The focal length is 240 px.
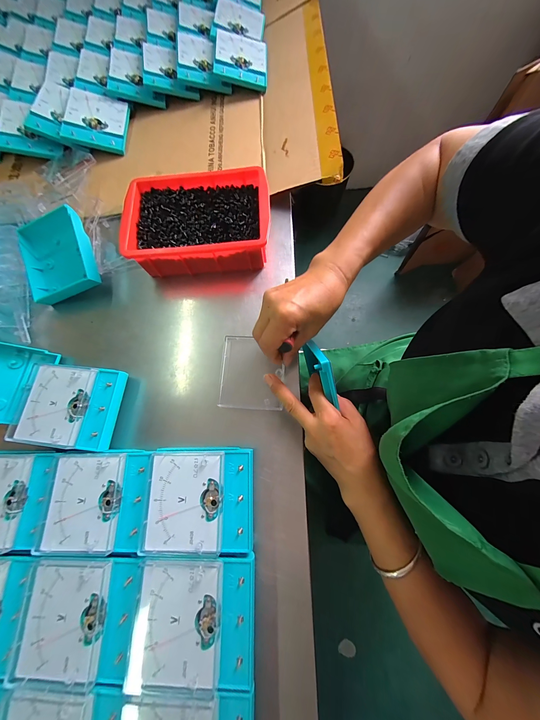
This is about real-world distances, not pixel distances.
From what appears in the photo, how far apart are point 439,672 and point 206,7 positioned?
42.41 inches

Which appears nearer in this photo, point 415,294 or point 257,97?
point 257,97

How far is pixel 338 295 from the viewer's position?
25.1 cm

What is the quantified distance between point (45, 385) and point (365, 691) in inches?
50.84

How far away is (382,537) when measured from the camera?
0.246 metres

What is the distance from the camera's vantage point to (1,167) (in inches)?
17.83

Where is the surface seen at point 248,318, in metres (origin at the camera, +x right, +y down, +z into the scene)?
(-0.031, -0.061, 0.352)

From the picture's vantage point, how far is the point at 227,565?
24.2 centimetres

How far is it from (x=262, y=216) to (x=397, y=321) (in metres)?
1.017

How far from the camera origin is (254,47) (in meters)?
0.451

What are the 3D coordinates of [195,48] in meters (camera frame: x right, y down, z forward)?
(-0.138, -0.575, 0.442)

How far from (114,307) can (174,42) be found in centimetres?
54.9

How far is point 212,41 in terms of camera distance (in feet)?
1.483

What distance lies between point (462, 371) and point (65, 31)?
3.070 ft

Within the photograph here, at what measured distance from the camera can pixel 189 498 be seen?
10.20 inches

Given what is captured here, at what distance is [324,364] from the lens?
0.864 feet

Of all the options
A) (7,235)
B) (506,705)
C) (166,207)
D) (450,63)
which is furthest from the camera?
(450,63)

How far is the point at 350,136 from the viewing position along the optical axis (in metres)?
1.122

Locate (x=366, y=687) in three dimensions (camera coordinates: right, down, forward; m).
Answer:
(0.316, 1.073, 0.785)

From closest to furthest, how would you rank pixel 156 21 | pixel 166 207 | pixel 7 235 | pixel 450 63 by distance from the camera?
pixel 166 207 → pixel 7 235 → pixel 156 21 → pixel 450 63

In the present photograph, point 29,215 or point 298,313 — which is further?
point 29,215

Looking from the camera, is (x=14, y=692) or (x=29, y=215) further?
(x=29, y=215)

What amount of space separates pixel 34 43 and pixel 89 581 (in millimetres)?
939
